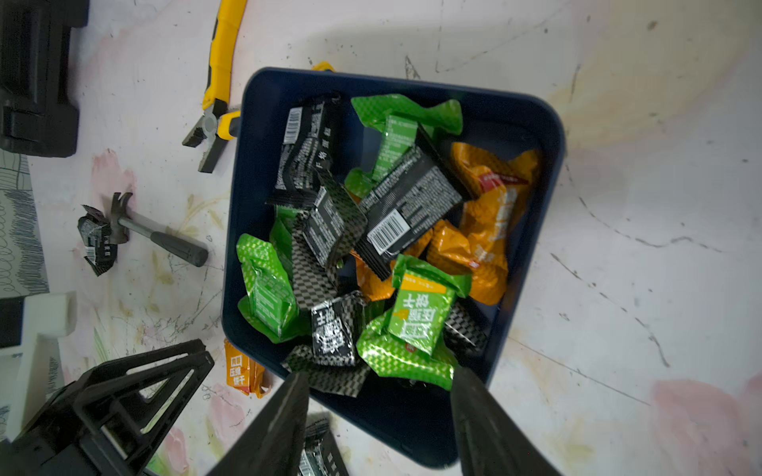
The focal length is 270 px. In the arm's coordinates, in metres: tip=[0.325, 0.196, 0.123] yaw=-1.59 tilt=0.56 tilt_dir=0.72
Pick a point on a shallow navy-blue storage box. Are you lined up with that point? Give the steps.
Shallow navy-blue storage box: pixel (422, 437)
Spot straight below the gripper: (424, 317)
Gap right in the image ≈ 0.000 m
Gap up in the image ≈ -0.068 m
Image right, in the arm's axes = (cos(yaw), sin(yaw)) = (cos(-1.59), sin(-1.59)) = (-0.019, -1.000)
Image up, in the arm's axes = (-sin(yaw), cos(yaw)) = (1.000, -0.019)
Move = gap right × image right + gap up × image up = 0.000 × (-0.019, -1.000) + (-0.068) × (1.000, -0.019) = (-0.068, 0.001) m
New position = tip + move = (0.325, 0.196) + (-0.068, 0.001) = (0.257, 0.197) m
Length of the move = √((-0.068)² + 0.001²) = 0.068 m
Lined up (within 0.02 m)? 0.068 ≥ 0.02, so no
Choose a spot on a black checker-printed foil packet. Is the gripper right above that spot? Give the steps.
Black checker-printed foil packet: pixel (422, 190)
Spot straight below the gripper: (424, 317)
Gap right in the image ≈ -0.003 m
Gap up in the image ≈ 0.071 m
Image right, in the arm's axes = (cos(yaw), sin(yaw)) = (cos(-1.59), sin(-1.59)) = (-0.019, -1.000)
Image up, in the arm's axes = (-sin(yaw), cos(yaw)) = (1.000, -0.019)
Move = gap right × image right + gap up × image up = -0.003 × (-0.019, -1.000) + 0.071 × (1.000, -0.019) = (0.071, 0.002) m
New position = tip + move = (0.325, 0.196) + (0.071, 0.002) = (0.396, 0.198) m
Length of the move = √(0.071² + 0.002²) = 0.071 m
Lined up (within 0.02 m)? 0.071 ≥ 0.02, so no
